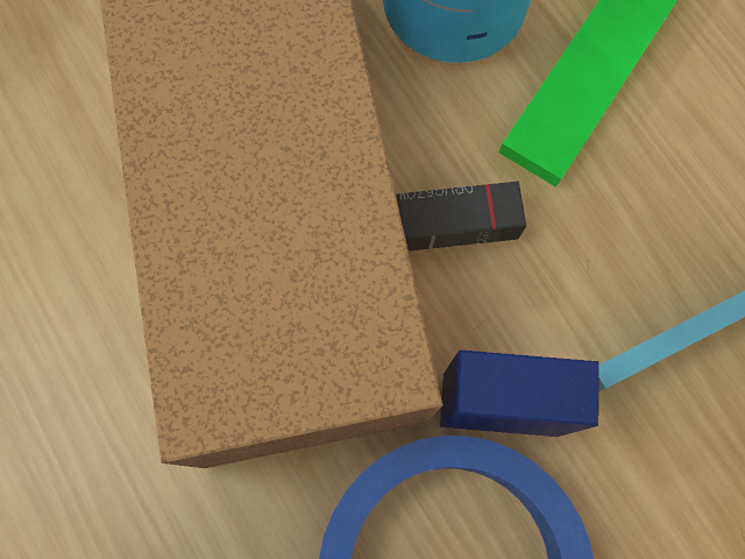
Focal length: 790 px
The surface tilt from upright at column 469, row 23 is 0 deg.
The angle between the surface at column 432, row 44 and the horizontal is 90 deg.
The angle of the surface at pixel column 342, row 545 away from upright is 90 deg.
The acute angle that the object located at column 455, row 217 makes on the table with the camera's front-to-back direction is 82 deg.
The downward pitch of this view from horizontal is 75 deg.
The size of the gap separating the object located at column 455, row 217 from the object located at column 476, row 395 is 53 millimeters.
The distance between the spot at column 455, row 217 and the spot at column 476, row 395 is 86 millimeters.
